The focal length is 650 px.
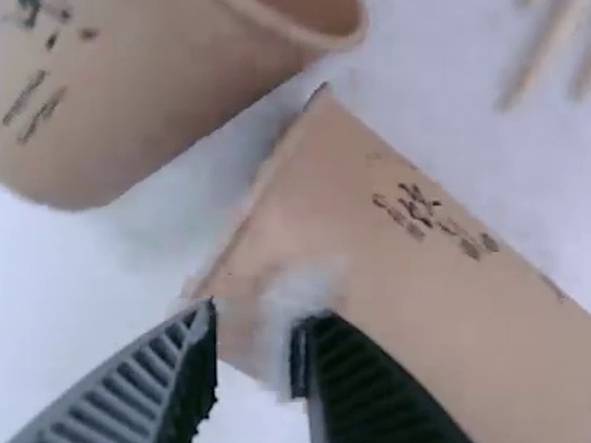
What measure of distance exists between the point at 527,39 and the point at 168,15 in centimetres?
9.2

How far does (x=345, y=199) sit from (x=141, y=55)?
0.05 m

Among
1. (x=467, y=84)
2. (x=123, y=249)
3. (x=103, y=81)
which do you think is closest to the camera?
(x=103, y=81)

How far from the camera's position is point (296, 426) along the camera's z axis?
21.5cm

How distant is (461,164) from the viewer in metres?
0.17

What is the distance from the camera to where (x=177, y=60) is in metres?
0.12

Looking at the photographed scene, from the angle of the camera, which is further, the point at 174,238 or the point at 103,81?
the point at 174,238

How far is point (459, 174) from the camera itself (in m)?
0.18

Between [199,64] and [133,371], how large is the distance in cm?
5.7

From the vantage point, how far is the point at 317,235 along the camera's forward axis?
0.14m

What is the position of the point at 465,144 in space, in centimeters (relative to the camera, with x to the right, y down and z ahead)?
(4.4, -2.0, 17.3)

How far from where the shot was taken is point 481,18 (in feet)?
0.53

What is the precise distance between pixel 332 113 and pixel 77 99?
5.4cm

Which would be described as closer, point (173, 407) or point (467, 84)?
point (173, 407)

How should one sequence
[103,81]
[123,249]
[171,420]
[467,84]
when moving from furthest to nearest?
[123,249], [467,84], [103,81], [171,420]

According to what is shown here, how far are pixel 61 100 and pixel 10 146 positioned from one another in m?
0.02

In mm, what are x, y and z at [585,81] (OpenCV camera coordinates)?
(69, -33, 161)

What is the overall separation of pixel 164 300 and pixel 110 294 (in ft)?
0.07

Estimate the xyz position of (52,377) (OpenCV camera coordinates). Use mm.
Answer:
(-90, 57, 239)

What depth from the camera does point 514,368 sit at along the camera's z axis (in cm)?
14.4

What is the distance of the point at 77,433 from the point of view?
0.09 metres

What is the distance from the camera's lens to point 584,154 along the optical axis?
166mm

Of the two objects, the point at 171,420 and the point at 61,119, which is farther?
the point at 61,119
